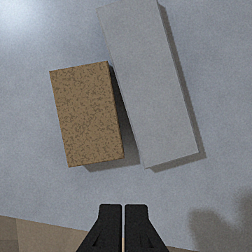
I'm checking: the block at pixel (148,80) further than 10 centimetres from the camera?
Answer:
Yes.
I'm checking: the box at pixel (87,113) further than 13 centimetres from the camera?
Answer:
Yes.
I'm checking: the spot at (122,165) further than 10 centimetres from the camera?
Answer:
Yes.
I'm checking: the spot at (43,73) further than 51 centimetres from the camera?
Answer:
No.
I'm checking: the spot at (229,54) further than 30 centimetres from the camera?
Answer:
No.
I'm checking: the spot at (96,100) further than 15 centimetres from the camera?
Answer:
Yes.
